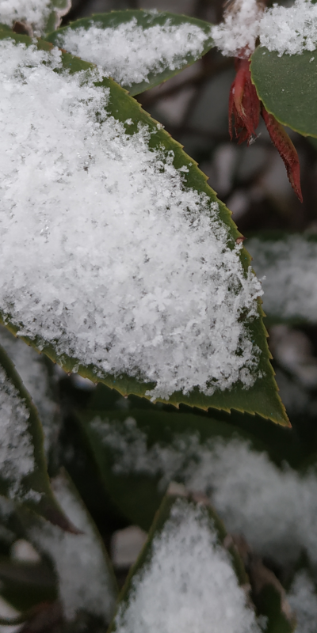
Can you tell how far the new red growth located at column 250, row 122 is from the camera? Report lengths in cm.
10.4 cm

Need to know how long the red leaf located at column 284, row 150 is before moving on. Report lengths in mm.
18 mm

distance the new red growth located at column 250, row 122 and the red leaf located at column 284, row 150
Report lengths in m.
0.008 m

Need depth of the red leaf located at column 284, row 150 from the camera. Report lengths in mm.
102 mm

